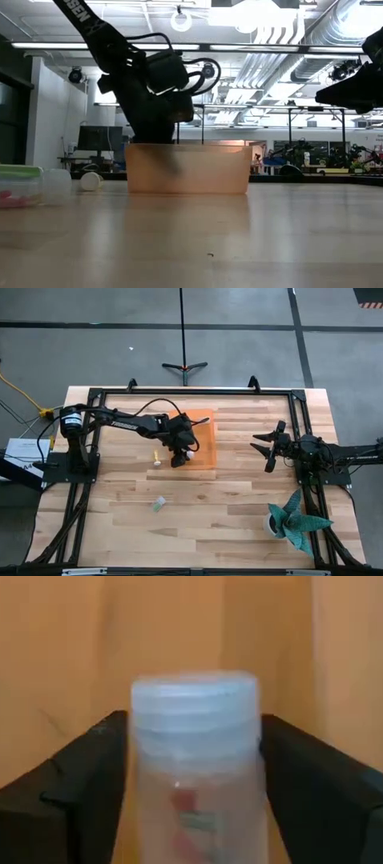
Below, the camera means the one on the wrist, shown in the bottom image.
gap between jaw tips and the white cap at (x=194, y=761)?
18 mm
